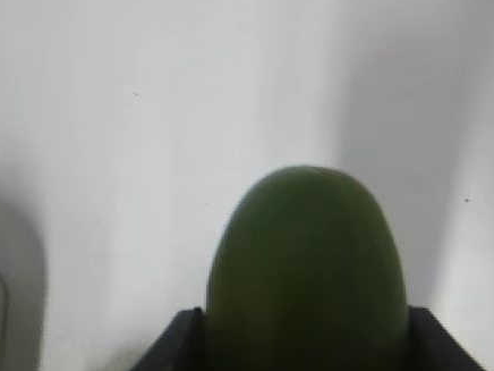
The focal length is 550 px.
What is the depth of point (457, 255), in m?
0.20
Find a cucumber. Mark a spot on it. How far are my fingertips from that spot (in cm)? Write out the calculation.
Where the fingertips would meet: pixel (302, 344), depth ≈ 12.1 cm
Cucumber: pixel (306, 322), depth ≈ 9.6 cm
Forward = object depth - fingertip depth = 9.6 - 12.1 = -2.5 cm
Right of the fingertips ≈ 0.1 cm
Down from the fingertips ≈ -0.9 cm
Straight-line distance = sqrt(forward^2 + right^2 + down^2) = sqrt((-2.5)^2 + 0.1^2 + (-0.9)^2) = 2.7 cm
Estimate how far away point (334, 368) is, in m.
0.10
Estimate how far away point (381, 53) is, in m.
0.20
